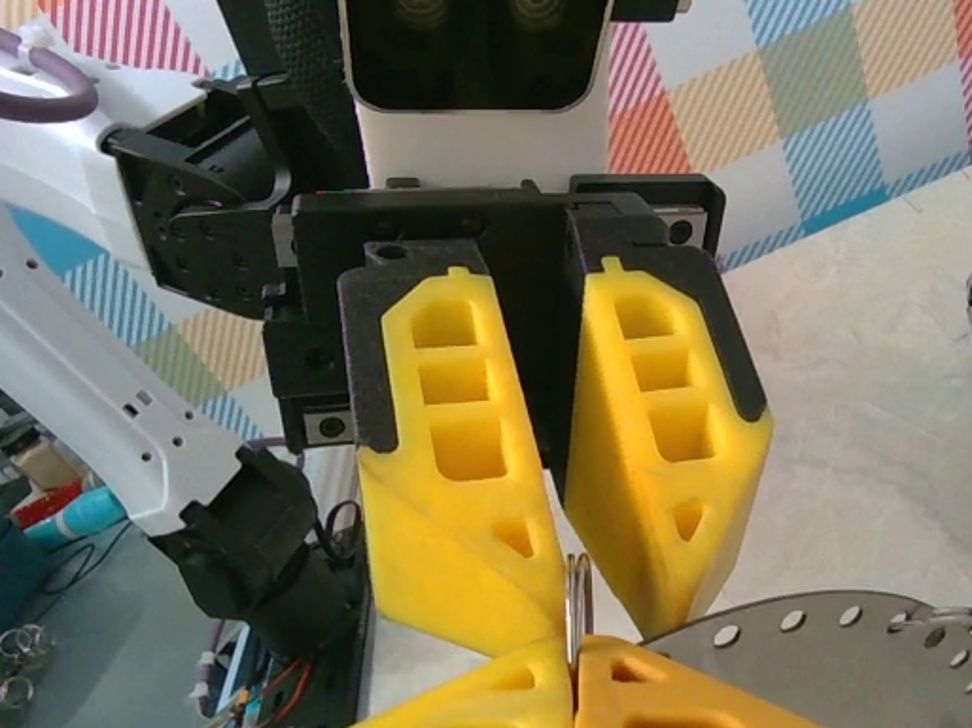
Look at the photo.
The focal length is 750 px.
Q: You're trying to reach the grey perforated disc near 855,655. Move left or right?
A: Right, I think.
